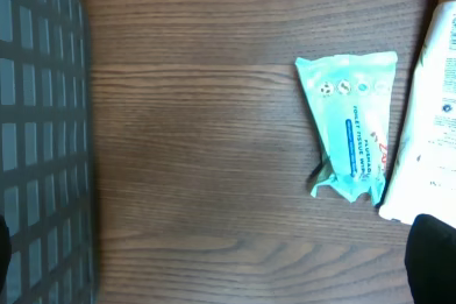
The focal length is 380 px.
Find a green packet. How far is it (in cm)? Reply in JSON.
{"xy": [346, 80], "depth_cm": 31.5}
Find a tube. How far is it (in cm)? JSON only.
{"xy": [436, 188], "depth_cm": 30.6}
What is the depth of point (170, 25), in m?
0.369
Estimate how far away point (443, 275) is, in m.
0.079
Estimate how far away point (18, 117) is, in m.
0.226
